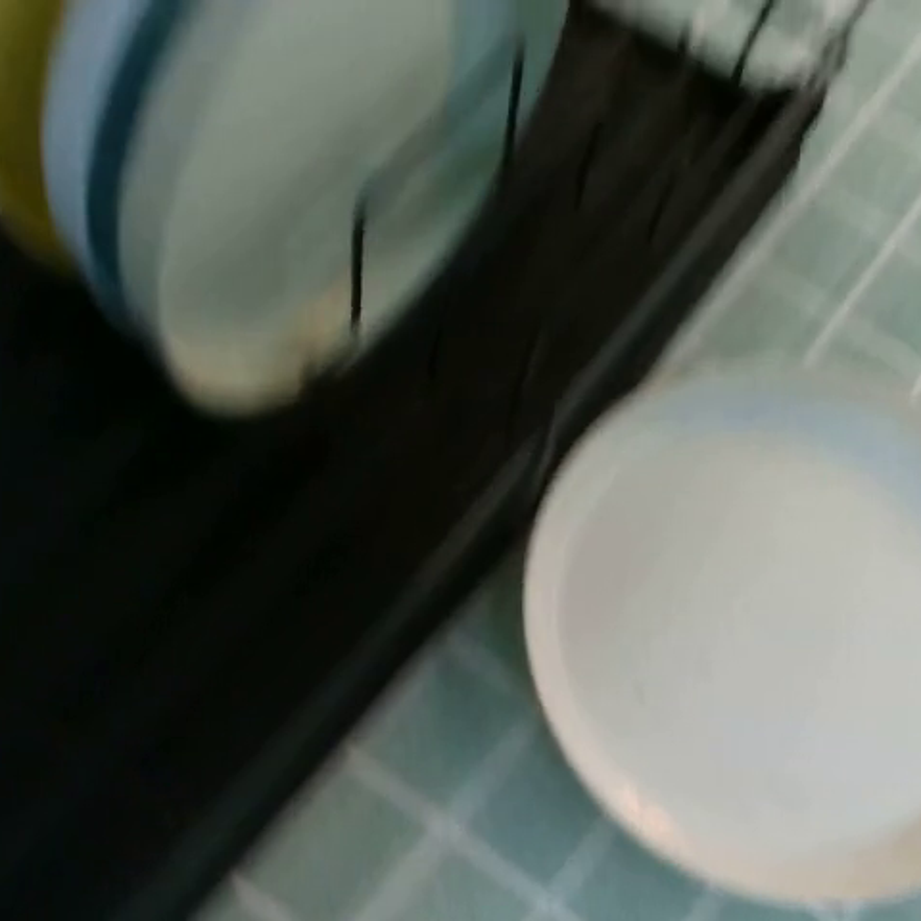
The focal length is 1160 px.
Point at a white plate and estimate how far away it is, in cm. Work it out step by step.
Location: (753, 614)
Edge pixels: (689, 873), (827, 379)
Span in pixels = √((827 - 689)² + (873 - 379)²) = 513 px
Actual span ≈ 18.4 cm
Depth = focal length · actual span / span in pixels = 1160 · 18.4 / 513 = 41.6 cm
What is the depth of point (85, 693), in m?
0.36
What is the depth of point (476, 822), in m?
0.38
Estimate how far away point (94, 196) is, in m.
0.28
